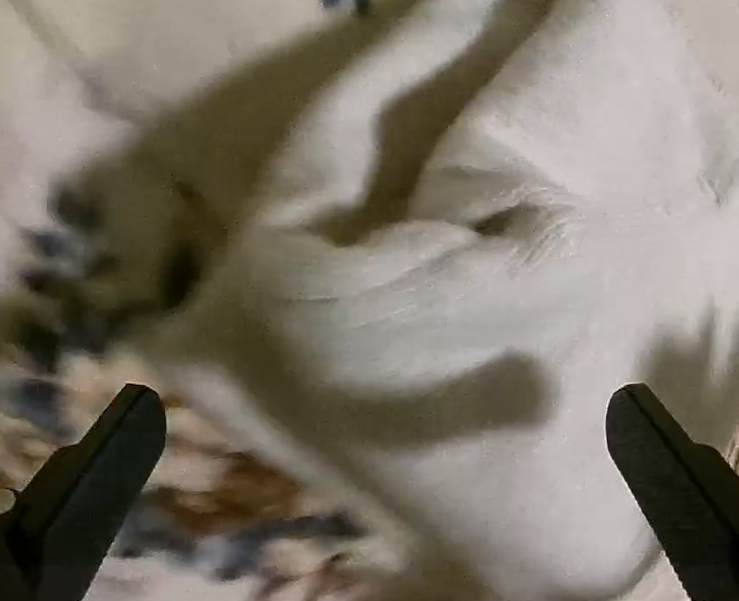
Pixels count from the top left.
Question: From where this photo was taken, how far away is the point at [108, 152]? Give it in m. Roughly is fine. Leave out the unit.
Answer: 0.13

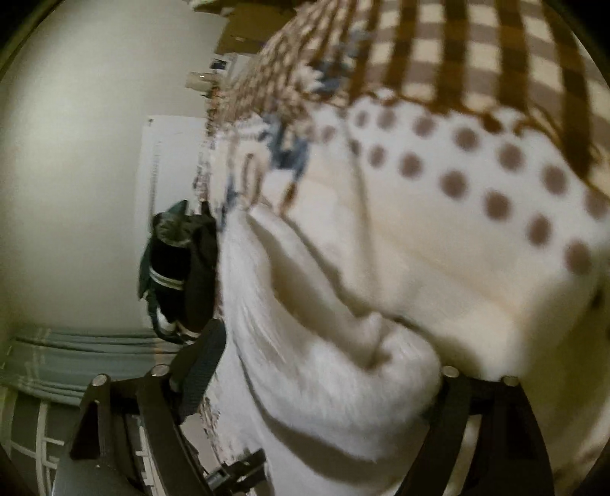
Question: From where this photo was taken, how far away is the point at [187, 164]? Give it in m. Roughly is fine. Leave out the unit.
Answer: 1.68

